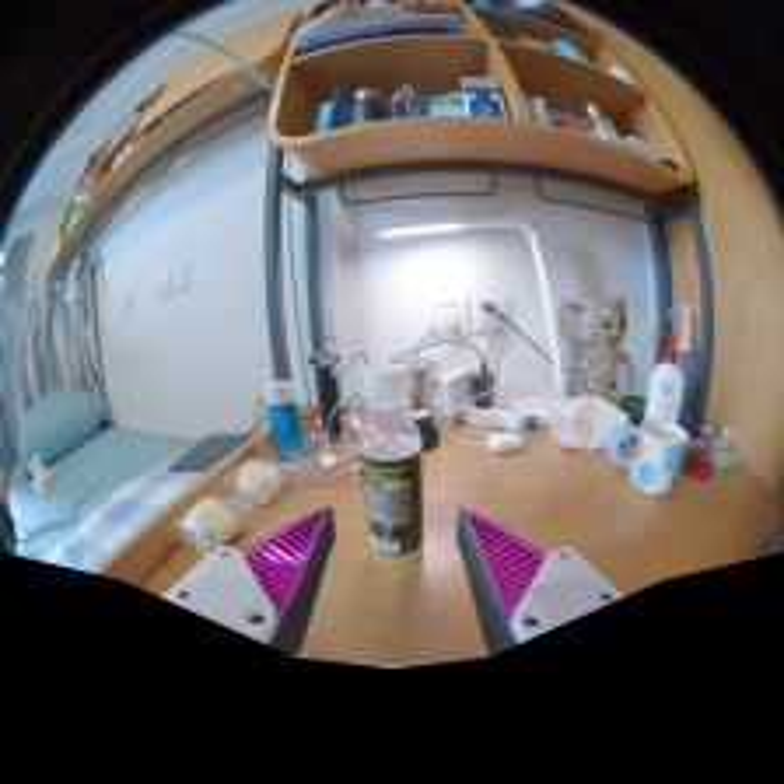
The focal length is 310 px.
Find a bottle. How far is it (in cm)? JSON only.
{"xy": [386, 439], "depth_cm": 24.9}
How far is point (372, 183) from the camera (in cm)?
59.5
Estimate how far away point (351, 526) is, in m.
0.35
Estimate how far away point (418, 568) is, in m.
0.28
